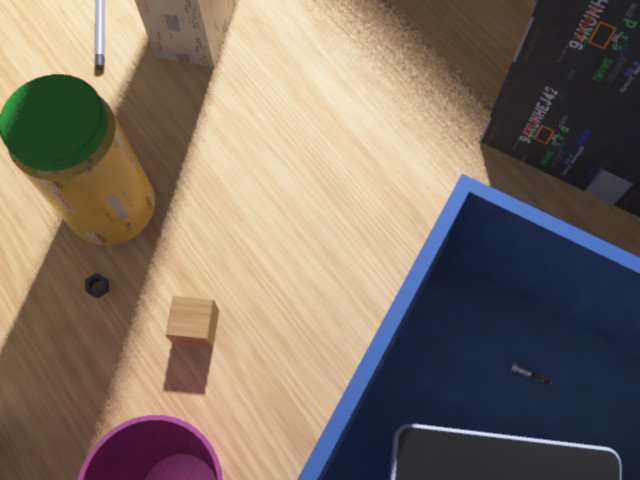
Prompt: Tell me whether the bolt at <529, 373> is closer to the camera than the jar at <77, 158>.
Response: No.

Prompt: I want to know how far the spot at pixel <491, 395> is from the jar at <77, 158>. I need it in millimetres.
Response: Around 331 mm.

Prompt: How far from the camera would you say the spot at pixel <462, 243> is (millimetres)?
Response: Around 503 mm.

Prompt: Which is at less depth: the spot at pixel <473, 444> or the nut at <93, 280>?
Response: The spot at pixel <473, 444>.

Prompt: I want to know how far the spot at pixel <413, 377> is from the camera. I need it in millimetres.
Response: Around 508 mm.

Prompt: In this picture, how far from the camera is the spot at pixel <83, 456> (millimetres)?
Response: Around 490 mm.

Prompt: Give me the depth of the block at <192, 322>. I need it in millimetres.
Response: Around 495 mm.

